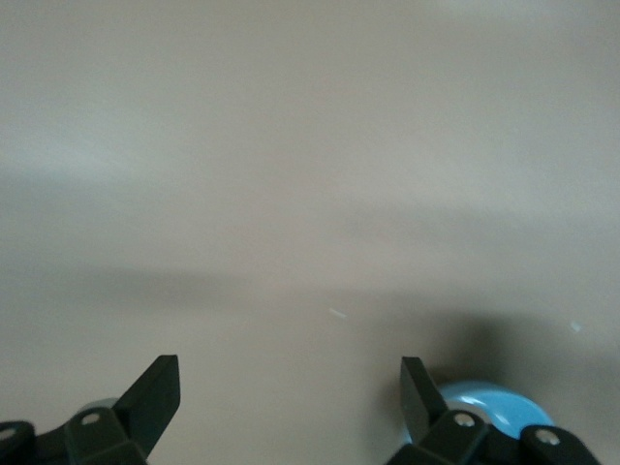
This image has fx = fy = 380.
As seen by the hand camera, should the hand move up or down to line up on the blue bowl at (x=494, y=408)? Answer in a sentence. Answer: Aiming the end effector at the blue bowl at (x=494, y=408) requires, in the camera image, a move down.
Right or left: which way to slide the gripper toward the blue bowl at (x=494, y=408)? Answer in a sentence. Answer: With respect to the fingers, the blue bowl at (x=494, y=408) is located on the right.
How far does the hand need to go straight ahead to be even with the blue bowl at (x=494, y=408)? Answer in a sentence. Answer: In the gripper's forward direction, the gap from the tips to the blue bowl at (x=494, y=408) measures 14.7 centimeters.
